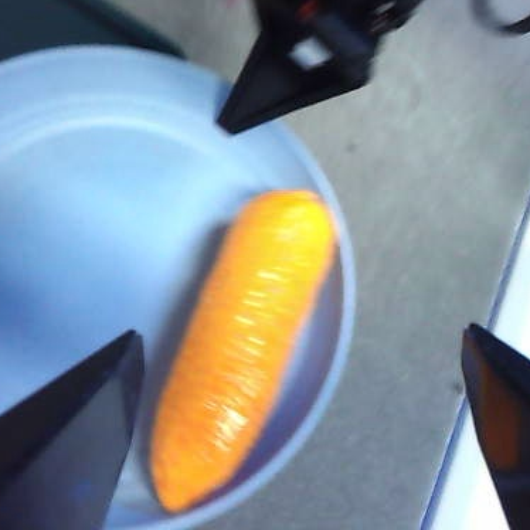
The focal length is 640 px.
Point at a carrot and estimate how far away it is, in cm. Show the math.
Location: (268, 274)
Edge pixels: (187, 330), (284, 369)
Size in the image = √((284 − 187)² + (369 − 330)²) = 105 px
Real size ≈ 4.8 cm
Distance = focal length × real size ÷ size in the image = 640 × 4.8 ÷ 105 = 29.3 cm
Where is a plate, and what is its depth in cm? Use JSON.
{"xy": [44, 214], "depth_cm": 29.5}
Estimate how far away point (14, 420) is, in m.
0.088
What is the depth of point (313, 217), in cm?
30.3
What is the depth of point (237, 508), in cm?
32.0
